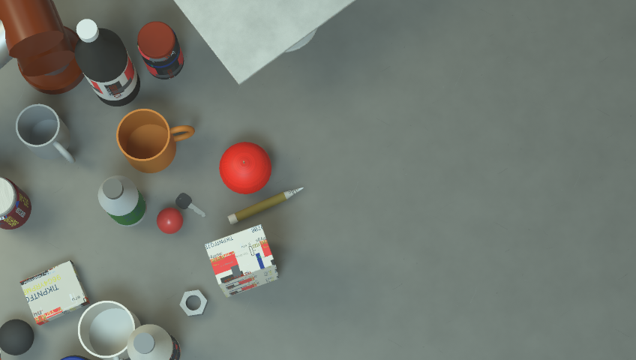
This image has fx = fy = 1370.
Prompt: Can you tell how far the key at (187, 203) is from the camera?
Response: 2.22 metres

Prompt: Report the depth value at the jar at (160, 50).
Response: 2.14 metres

Prompt: In the actual world, the surface at (129, 200) is how far from the jar at (160, 50)?
Response: 0.24 metres

Prompt: Length of the straight line joining the marker at (262, 205) and the bottle at (106, 64)?
Response: 0.35 metres

